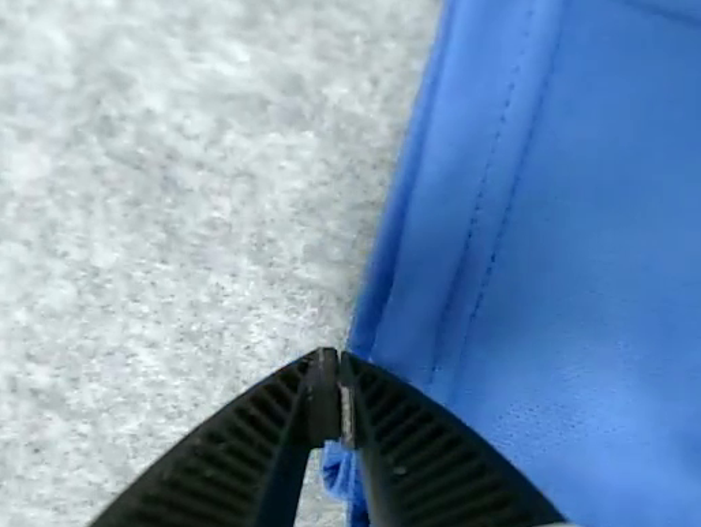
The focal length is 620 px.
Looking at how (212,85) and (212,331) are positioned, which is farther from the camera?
(212,331)

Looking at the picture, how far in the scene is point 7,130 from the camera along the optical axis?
0.114 meters

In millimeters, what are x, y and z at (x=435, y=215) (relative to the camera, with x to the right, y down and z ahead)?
(16, -9, 120)

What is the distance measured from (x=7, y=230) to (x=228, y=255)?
0.042m

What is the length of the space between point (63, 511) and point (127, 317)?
63mm

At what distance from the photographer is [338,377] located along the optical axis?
0.401ft

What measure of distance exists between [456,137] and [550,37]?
0.022 meters

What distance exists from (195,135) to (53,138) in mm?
26

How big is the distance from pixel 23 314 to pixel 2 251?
15mm

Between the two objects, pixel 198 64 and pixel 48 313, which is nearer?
pixel 198 64

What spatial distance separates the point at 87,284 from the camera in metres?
0.128

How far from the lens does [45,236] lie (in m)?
0.123

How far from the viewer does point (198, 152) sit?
11.5 cm

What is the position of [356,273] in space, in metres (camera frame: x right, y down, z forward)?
(0.001, 0.002, 0.127)

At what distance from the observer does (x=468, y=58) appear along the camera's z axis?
0.107m

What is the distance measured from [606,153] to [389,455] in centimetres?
6.7

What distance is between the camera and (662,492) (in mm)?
145

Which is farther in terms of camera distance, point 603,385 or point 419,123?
point 603,385

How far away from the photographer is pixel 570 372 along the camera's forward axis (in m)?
0.131

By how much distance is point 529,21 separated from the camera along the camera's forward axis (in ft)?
0.341

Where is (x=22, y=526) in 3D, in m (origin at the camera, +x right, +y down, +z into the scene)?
(-0.084, 0.067, 0.160)
